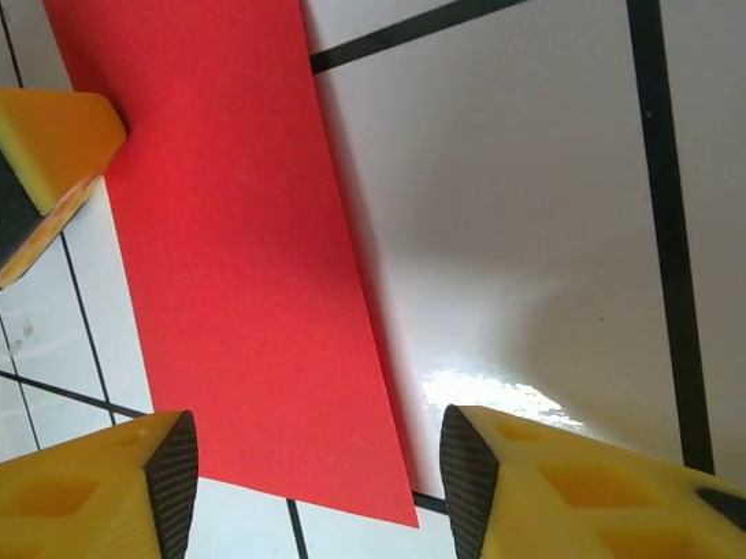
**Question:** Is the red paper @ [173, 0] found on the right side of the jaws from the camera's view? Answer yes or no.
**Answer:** no

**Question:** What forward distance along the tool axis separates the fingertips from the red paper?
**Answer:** 82 mm

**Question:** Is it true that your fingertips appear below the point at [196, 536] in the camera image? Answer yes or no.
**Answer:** no

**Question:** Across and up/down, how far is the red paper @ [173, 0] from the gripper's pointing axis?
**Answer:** left 37 mm, up 65 mm

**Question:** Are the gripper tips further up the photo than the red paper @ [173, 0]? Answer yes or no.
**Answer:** no

